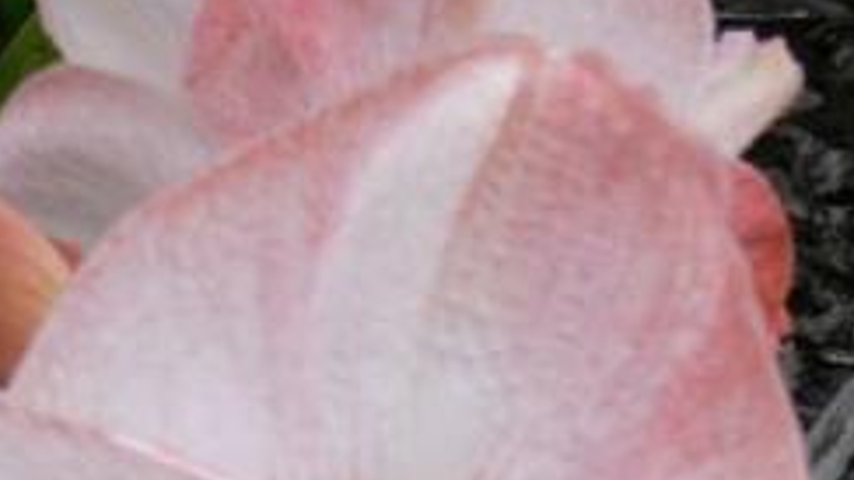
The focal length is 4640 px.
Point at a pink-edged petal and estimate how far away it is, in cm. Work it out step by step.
Position in the image: (453, 331)
Edge pixels: (68, 296), (775, 373)
Size in the image = sqrt((775 - 68)^2 + (373 - 296)^2) = 711 px
True size ≈ 7.7 cm
Depth = focal length * true size / size in the image = 4640 * 7.7 / 711 = 50.3 cm
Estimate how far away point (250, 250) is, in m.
0.50
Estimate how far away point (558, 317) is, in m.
0.51
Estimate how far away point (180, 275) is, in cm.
50.3
